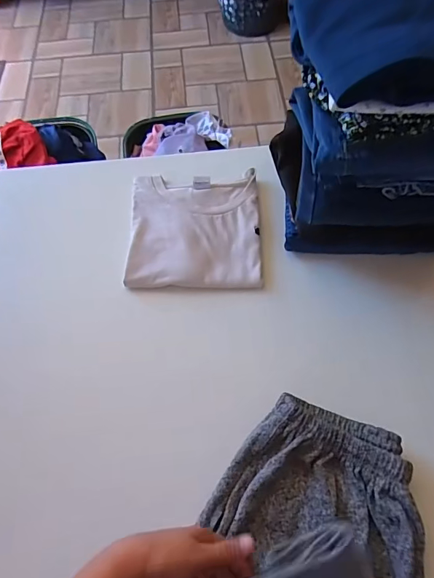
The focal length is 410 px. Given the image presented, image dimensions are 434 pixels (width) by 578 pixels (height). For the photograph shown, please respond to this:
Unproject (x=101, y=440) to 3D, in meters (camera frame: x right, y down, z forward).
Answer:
(-0.204, 0.269, 0.731)

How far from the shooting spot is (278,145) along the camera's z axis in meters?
0.61

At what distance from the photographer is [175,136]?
3.486ft

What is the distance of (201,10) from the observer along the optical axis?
7.435 feet

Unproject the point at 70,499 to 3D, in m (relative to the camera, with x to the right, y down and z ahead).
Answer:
(-0.236, 0.338, 0.665)

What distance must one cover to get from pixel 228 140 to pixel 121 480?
3.065 ft

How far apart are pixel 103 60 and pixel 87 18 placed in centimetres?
38.0

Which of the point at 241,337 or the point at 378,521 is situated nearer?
the point at 378,521

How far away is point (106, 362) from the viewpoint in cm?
76.2

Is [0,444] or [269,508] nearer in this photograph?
[269,508]

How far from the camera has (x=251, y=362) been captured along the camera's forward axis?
83.7cm

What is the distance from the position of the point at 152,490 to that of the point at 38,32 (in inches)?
95.19

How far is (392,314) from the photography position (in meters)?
0.73

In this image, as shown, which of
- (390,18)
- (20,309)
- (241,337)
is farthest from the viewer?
(241,337)

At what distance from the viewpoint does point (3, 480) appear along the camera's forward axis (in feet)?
1.95

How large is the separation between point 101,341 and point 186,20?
214.3 centimetres

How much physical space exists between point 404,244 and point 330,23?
0.32 m

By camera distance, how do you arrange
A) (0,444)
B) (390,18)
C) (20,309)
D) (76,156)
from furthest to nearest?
(76,156) > (20,309) > (0,444) > (390,18)

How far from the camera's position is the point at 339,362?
0.79 meters

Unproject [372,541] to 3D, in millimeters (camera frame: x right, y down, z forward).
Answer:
(173, 282, 459)

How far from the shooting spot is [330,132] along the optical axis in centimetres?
44.9

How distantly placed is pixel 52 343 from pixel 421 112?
24.79 inches
